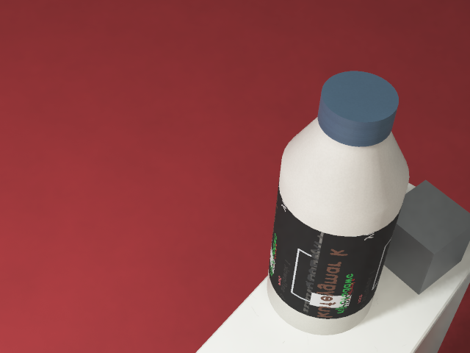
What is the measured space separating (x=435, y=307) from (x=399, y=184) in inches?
4.09

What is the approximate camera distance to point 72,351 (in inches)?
23.38

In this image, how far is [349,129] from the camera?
28.7 cm

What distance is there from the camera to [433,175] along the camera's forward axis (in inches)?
29.04

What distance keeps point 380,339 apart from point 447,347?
0.26 meters

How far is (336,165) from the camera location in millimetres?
299

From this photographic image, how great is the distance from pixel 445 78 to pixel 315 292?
555 millimetres

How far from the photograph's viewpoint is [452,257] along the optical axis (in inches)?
15.37

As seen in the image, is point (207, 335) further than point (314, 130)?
Yes

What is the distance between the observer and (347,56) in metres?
0.86

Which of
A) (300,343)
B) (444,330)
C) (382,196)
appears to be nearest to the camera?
(382,196)

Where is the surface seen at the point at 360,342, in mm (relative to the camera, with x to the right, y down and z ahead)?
(61, 81, 370)

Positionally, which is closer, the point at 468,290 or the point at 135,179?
the point at 468,290

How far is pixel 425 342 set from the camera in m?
0.46

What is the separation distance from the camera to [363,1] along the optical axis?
934 mm

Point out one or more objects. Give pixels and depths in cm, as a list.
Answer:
- cube (427, 237): 37.1 cm

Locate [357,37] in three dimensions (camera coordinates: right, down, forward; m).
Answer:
(0.143, -0.162, 0.883)

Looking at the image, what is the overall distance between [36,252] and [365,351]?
375mm
